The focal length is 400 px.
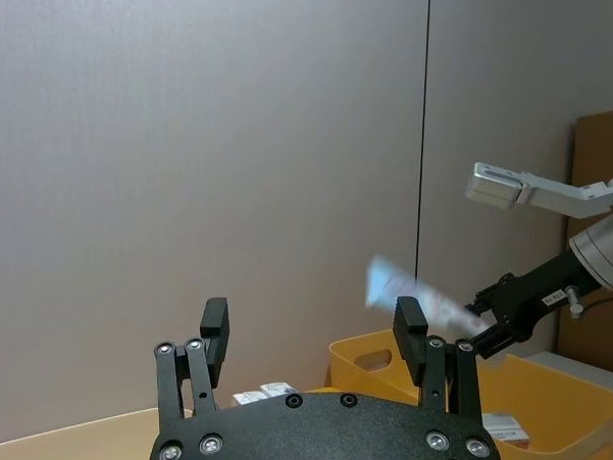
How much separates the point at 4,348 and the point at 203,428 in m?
0.35

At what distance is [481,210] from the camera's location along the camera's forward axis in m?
0.72

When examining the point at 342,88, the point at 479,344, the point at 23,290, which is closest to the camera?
the point at 23,290

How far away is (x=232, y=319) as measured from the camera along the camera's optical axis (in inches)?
18.97

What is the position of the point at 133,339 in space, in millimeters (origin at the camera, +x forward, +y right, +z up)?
(422, -185, -117)

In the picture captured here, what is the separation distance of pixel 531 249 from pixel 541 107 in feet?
0.91

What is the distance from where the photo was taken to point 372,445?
11.4cm

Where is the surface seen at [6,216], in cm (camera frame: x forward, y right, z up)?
(35.7, -27.3, 1.2)

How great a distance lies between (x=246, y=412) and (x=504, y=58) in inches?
30.45

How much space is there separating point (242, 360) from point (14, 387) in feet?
0.76

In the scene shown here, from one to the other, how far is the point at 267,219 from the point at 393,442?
0.40 metres

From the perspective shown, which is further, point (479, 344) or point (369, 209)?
point (369, 209)

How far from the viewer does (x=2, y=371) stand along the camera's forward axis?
1.187 feet

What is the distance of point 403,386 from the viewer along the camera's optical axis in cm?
63.3

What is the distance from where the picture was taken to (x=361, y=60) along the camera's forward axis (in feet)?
1.82

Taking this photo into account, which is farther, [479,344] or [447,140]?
[447,140]

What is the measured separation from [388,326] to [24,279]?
0.48m

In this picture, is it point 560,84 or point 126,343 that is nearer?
point 126,343

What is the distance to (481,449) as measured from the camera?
0.11 m

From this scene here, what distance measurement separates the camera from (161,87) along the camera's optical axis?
1.385 feet

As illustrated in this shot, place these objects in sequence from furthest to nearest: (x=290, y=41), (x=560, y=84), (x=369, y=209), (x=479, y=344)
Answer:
(x=560, y=84)
(x=369, y=209)
(x=290, y=41)
(x=479, y=344)

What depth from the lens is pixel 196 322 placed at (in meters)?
0.46

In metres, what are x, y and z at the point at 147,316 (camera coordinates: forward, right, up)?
(0.429, -0.173, -0.094)
